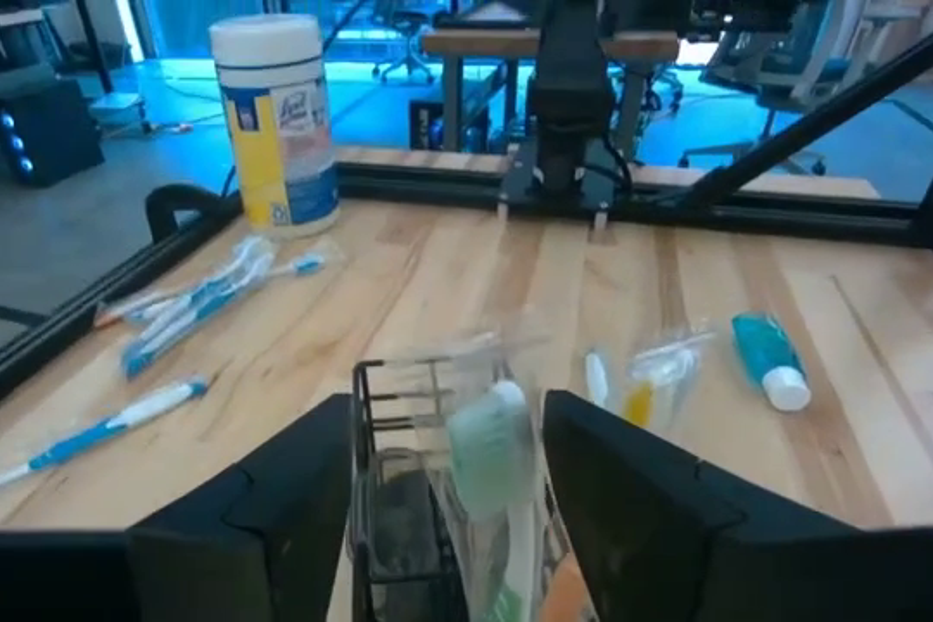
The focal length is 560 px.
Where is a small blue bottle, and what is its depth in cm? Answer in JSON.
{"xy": [767, 353], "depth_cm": 39.0}
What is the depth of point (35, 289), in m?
2.236
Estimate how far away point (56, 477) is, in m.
0.351
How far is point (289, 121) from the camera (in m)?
0.544
